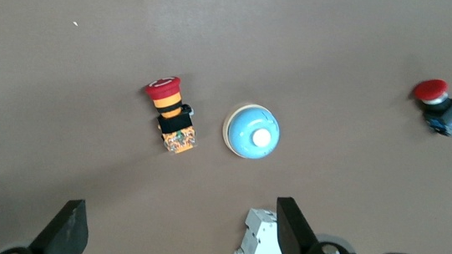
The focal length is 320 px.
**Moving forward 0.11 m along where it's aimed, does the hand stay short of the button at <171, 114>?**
yes

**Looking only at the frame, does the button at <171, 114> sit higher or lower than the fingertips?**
higher

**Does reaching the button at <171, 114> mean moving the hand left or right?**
left

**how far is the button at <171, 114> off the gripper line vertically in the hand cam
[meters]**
up: 0.009

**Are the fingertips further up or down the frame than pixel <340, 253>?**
up

